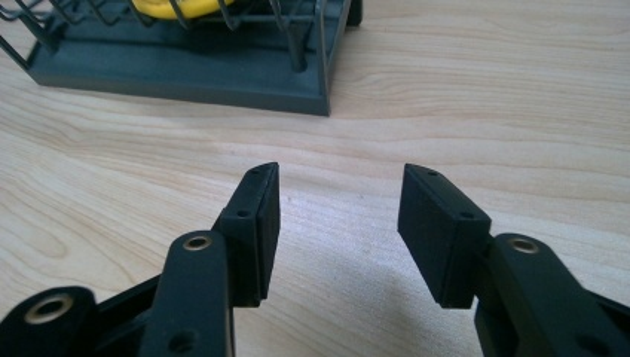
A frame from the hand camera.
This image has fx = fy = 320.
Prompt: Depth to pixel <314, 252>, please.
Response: Roughly 13.8 cm from the viewpoint.

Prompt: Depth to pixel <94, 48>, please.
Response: Roughly 22.2 cm from the viewpoint.

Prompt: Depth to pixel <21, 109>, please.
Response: Roughly 22.7 cm from the viewpoint.

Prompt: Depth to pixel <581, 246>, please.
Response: Roughly 12.4 cm from the viewpoint.

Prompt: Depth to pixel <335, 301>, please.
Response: Roughly 12.6 cm from the viewpoint.

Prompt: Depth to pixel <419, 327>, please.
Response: Roughly 11.6 cm from the viewpoint.

